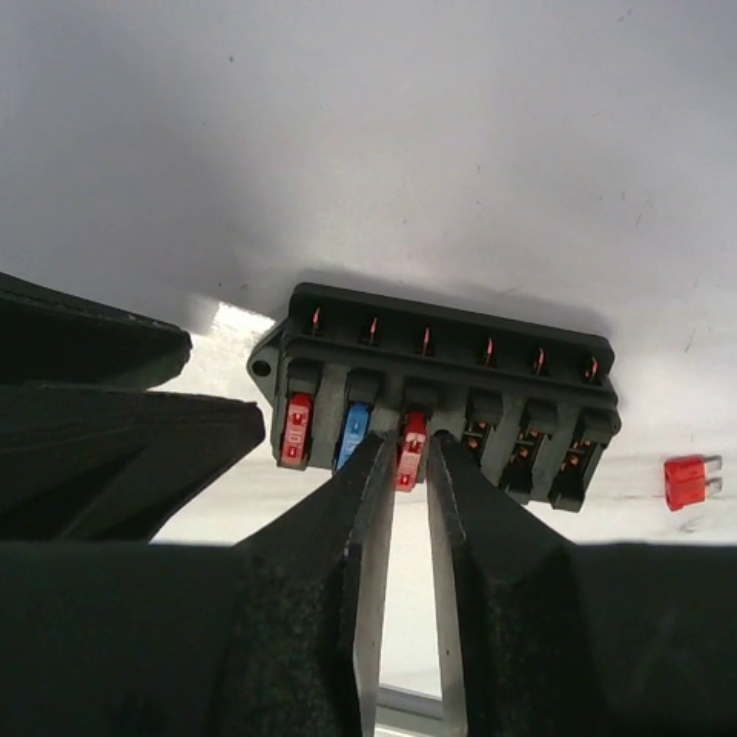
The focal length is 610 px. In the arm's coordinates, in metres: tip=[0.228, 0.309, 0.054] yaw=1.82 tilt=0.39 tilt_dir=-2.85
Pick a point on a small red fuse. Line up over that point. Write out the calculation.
Small red fuse: at (415, 429)
Where the gripper would land: (399, 445)
Gap right in the image ≈ 0.004 m
Gap up in the image ≈ 0.005 m
Image right, in the arm's axes = (cos(yaw), sin(yaw)) = (cos(1.82), sin(1.82)) = (-0.247, 0.969)
Image up, in the arm's axes = (-sin(yaw), cos(yaw)) = (-0.969, -0.247)
Move = gap right × image right + gap up × image up = 0.004 × (-0.247, 0.969) + 0.005 × (-0.969, -0.247) = (-0.006, 0.003) m
Goal = tip + move = (0.228, 0.309) + (-0.006, 0.003) = (0.222, 0.312) m
Length of the move = √((-0.006)² + 0.003²) = 0.007 m
Lined up before moving (within 0.02 m)? 0.007 < 0.02, so yes
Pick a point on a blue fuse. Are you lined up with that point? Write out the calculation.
Blue fuse: at (358, 418)
Where the gripper would land: (399, 445)
Gap right in the image ≈ -0.010 m
Gap up in the image ≈ 0.007 m
Image right, in the arm's axes = (cos(yaw), sin(yaw)) = (cos(1.82), sin(1.82)) = (-0.247, 0.969)
Image up, in the arm's axes = (-sin(yaw), cos(yaw)) = (-0.969, -0.247)
Move = gap right × image right + gap up × image up = -0.010 × (-0.247, 0.969) + 0.007 × (-0.969, -0.247) = (-0.004, -0.011) m
Goal = tip + move = (0.228, 0.309) + (-0.004, -0.011) = (0.224, 0.298) m
Length of the move = √((-0.004)² + (-0.011)²) = 0.012 m
Lined up (within 0.02 m)? 0.012 < 0.02, so yes
